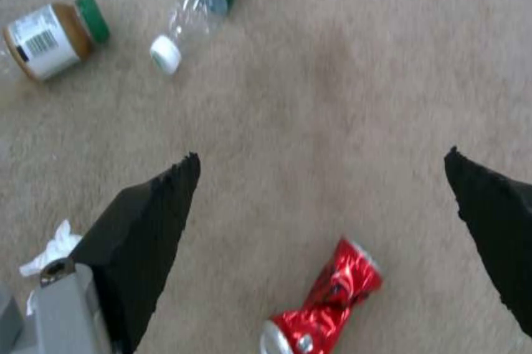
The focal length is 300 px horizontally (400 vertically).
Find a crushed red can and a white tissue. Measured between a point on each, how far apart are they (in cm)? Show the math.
Crushed red can: at (324, 309), depth ≈ 28.2 cm
White tissue: at (47, 250), depth ≈ 29.4 cm
Gap in the image plane ≈ 27.1 cm
Depth gap = 29.4 - 28.2 = 1.2 cm
Straight-line distance = √(gap in the image plane² + depth gap²) = √(27.1² + 1.2²) = 27.1 cm
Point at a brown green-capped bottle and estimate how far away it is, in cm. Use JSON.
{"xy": [50, 41], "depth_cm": 33.7}
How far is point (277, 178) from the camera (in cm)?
35.5
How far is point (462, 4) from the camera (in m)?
0.46
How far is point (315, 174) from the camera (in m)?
0.36
